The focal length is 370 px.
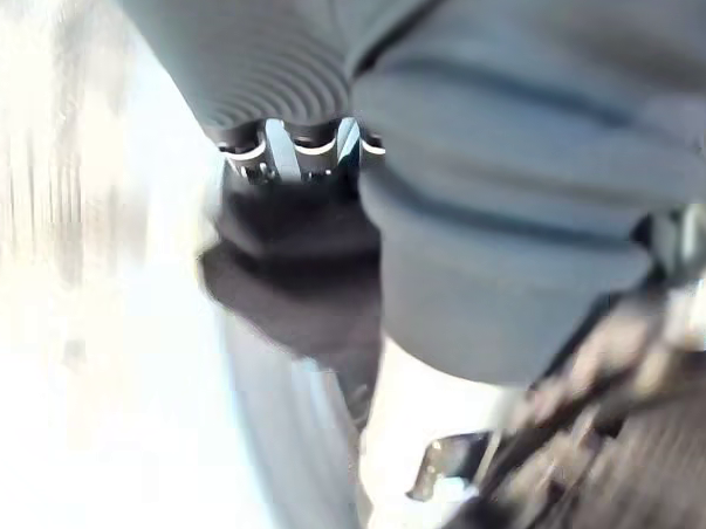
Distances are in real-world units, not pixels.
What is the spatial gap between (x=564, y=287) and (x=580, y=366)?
6.9cm

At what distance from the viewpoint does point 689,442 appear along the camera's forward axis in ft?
0.346

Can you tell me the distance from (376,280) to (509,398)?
55 millimetres

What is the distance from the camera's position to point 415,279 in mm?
75

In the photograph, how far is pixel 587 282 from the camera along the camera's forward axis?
0.062 m

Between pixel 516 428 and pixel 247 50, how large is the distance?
0.123 metres

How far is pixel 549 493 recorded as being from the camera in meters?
0.119

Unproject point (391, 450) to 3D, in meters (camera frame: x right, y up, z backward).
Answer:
(0.011, -0.054, -0.103)

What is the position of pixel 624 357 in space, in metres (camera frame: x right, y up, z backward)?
(0.088, -0.030, -0.117)

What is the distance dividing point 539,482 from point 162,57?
155 millimetres

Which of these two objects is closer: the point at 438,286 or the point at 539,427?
the point at 438,286

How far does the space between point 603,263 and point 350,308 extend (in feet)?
0.255

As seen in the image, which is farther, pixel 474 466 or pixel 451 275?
pixel 474 466

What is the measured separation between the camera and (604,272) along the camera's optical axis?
0.204 ft

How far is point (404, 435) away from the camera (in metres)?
0.099

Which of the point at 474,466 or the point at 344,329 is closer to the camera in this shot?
the point at 474,466

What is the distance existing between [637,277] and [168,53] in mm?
93

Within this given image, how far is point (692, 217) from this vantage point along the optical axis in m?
0.104

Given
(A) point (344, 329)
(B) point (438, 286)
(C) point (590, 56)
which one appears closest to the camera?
(C) point (590, 56)

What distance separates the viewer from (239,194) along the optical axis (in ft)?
0.403

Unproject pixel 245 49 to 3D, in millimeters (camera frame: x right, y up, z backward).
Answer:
(-18, 36, -64)

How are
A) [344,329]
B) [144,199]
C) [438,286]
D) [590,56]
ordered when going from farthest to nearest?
[144,199], [344,329], [438,286], [590,56]

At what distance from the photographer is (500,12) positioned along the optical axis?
0.050m
